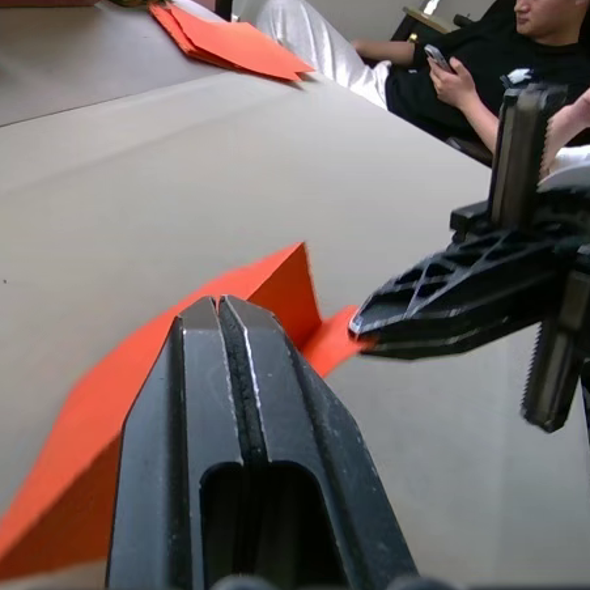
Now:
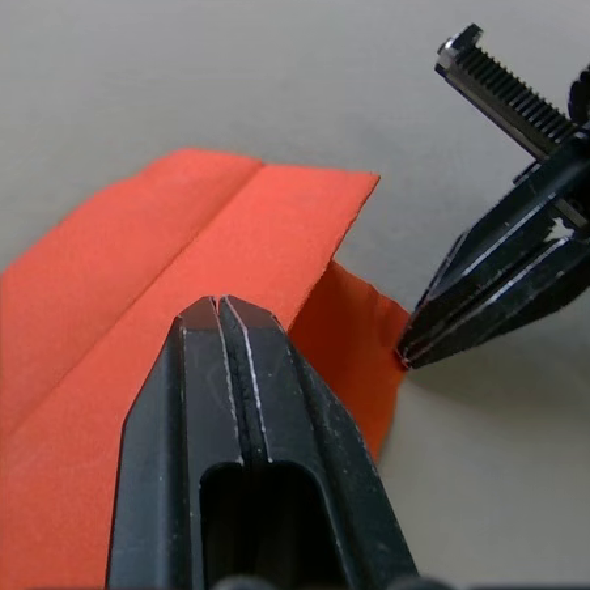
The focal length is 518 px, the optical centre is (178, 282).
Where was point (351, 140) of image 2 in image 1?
hidden
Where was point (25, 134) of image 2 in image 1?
[92, 274]
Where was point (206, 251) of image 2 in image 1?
hidden
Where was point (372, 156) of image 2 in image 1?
hidden
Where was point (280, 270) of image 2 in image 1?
hidden
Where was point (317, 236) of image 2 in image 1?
hidden
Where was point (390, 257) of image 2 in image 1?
hidden
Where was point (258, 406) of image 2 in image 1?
on the gripper
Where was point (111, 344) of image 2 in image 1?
hidden
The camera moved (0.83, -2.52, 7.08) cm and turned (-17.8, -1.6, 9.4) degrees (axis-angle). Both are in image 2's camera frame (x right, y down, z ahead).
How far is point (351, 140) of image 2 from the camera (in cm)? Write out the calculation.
Match in image 1: hidden, so can't triangulate
Depth by eye ≈ 19.1 cm
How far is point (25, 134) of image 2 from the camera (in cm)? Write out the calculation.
Match in image 1: (92, 274)
Lens distortion: small
Without the rotation = (92, 274) rotated by (17.8, 1.6, -9.4) degrees = (89, 122)
Shift in x = 89 - 25 = 64 px
Pixels from centre = 89 - 178 = -89 px
Depth = (focal length * move right - pixels from centre * move ahead) / shift = (518 * 0.83 - (-89) * 7.08) / 64 = (429.94 - (-630.12)) / 64 = 1060.06 / 64 = 16.6 cm
